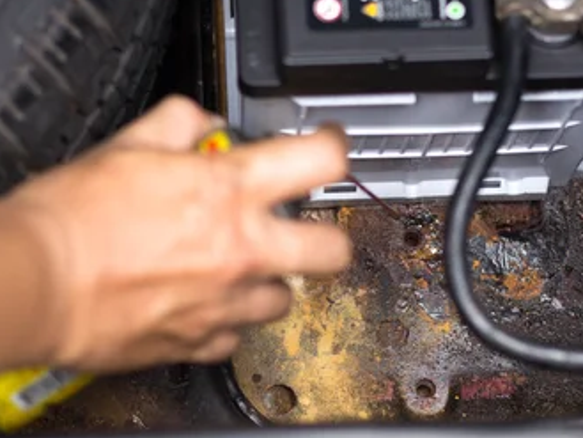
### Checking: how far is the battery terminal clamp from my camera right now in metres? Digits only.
0.783

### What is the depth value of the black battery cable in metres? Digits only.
0.775

